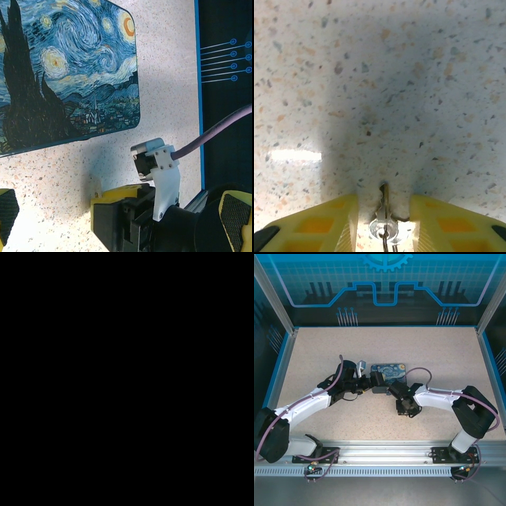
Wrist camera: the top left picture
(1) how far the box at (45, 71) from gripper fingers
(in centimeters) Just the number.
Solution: 10.2
